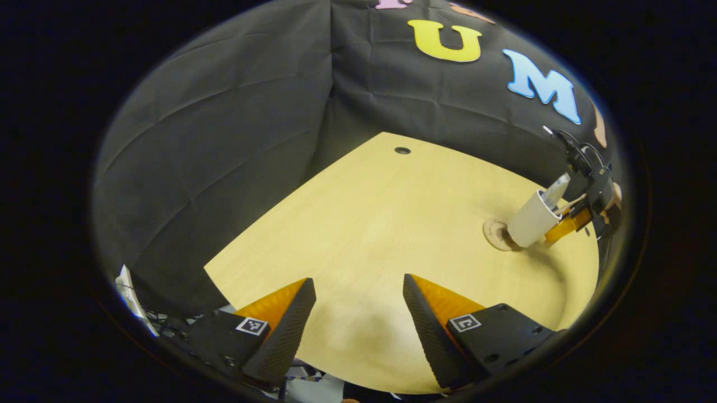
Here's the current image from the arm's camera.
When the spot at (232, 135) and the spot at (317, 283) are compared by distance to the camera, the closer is the spot at (317, 283).
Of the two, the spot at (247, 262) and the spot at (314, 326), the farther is the spot at (247, 262).
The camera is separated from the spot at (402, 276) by 254mm.
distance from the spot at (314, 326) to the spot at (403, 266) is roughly 176mm
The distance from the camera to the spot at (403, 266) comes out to 267mm.
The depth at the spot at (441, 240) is 305mm.
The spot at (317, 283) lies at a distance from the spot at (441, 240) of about 237mm.
